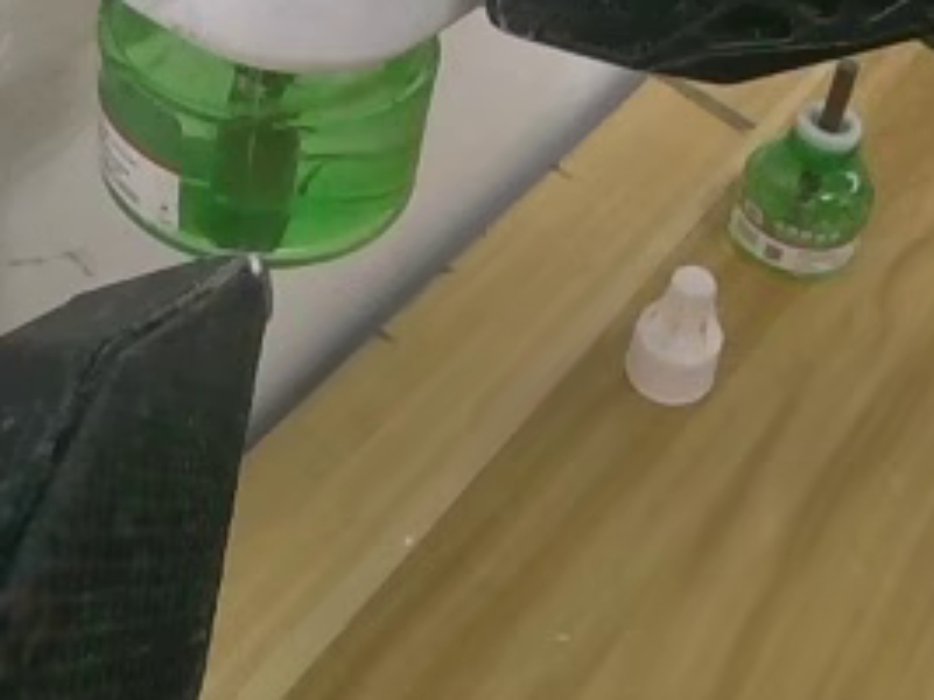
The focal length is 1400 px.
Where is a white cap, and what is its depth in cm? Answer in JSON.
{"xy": [680, 330], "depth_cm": 39.8}
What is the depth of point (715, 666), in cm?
34.2
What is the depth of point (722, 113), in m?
0.513
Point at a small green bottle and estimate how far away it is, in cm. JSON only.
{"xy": [806, 197], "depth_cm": 44.7}
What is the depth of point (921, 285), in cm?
46.5
